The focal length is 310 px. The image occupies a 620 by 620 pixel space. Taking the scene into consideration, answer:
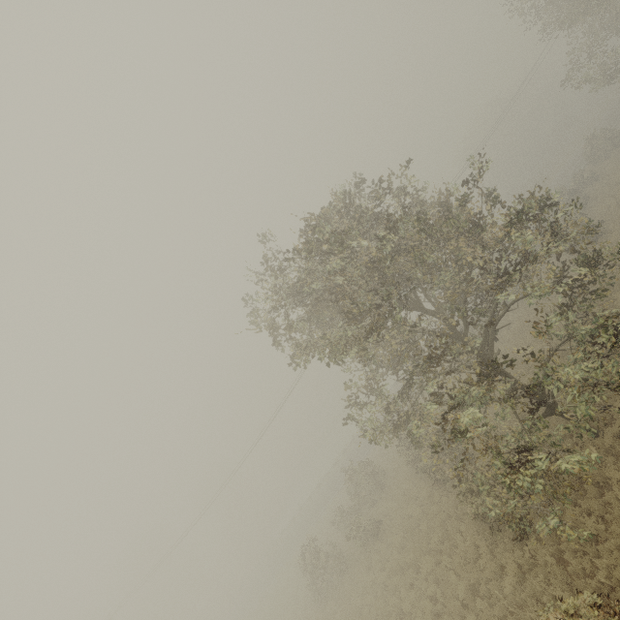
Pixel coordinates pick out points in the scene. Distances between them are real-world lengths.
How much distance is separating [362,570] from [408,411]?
13587mm

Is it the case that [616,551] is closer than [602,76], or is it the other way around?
[616,551]

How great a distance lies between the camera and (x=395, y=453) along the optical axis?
2711cm

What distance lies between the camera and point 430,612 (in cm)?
1272

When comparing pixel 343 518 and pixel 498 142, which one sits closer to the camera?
pixel 343 518

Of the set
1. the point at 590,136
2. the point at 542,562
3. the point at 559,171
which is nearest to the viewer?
the point at 542,562

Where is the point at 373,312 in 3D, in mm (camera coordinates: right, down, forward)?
(1905, 73, 9305)

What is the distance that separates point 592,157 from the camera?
3039 centimetres

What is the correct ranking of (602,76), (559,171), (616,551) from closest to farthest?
(616,551)
(602,76)
(559,171)

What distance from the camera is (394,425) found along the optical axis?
1401 centimetres

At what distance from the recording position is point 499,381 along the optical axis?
32.6ft

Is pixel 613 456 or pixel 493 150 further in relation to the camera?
pixel 493 150

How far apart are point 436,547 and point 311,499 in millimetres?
32175

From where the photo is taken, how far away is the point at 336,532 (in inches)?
1080
